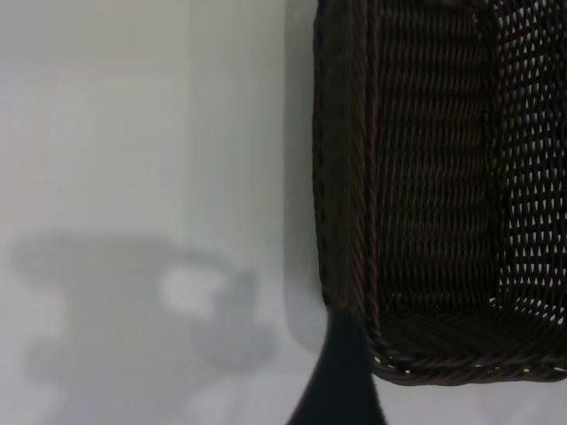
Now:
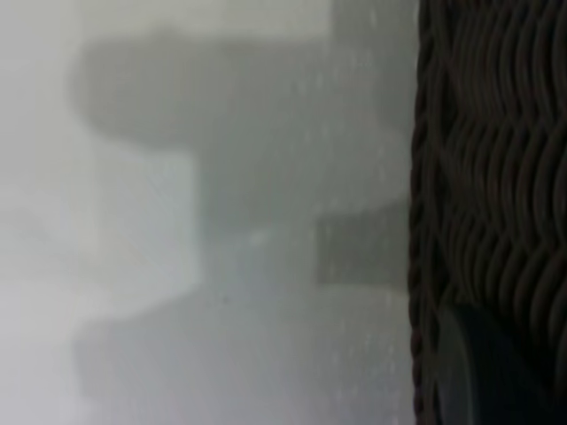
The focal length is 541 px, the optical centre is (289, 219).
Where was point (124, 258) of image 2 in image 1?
[227, 142]
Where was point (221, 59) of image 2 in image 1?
[285, 82]
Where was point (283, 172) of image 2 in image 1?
[297, 131]
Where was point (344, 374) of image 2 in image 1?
[300, 223]
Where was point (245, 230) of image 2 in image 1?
[276, 148]
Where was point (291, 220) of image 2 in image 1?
[295, 151]
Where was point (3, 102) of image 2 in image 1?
[203, 70]
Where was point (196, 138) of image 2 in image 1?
[267, 107]
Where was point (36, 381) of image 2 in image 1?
[177, 178]
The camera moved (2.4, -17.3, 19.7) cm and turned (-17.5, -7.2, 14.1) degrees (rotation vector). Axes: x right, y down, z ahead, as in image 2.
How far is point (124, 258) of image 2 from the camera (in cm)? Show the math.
Match in image 1: (227, 142)
Lens distortion: small
Corrected for the turn = (227, 142) rotated by (17.5, 7.2, -14.1) degrees = (253, -26)
Shift in y = -26 - 258 = -284 px
Pixels from centre = -26 - 219 = -245 px
Depth = (focal length * move down - pixels from centre * move ahead) / shift = (541 * (-17.3) - (-245) * 19.7) / (-284) = (-9359.3 - (-4826.5)) / (-284) = -4532.8 / (-284) = 16.0 cm
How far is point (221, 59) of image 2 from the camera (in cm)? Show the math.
Match in image 1: (285, 82)
Lens distortion: small
Corrected for the turn = (285, 82) rotated by (17.5, 7.2, -14.1) degrees = (297, -117)
Shift in y = -117 - 59 = -176 px
Pixels from centre = -117 - 219 = -336 px
Depth = (focal length * move down - pixels from centre * move ahead) / shift = (541 * (-17.3) - (-336) * 19.7) / (-176) = (-9359.3 - (-6619.2)) / (-176) = -2740.1 / (-176) = 15.6 cm
